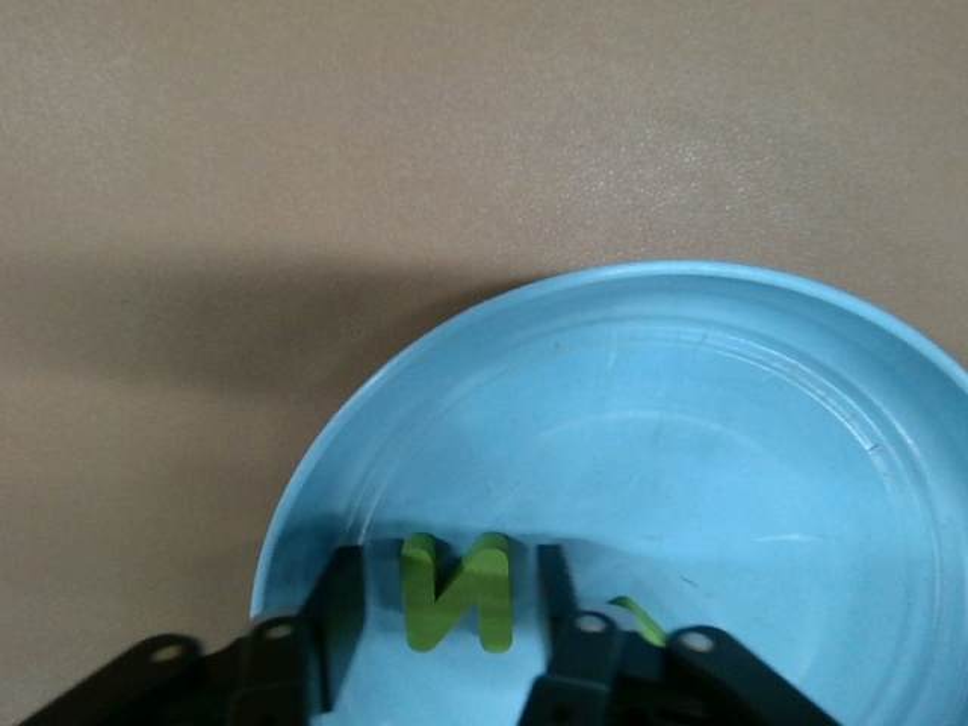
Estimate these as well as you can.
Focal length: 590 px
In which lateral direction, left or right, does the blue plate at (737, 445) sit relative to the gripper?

Right!

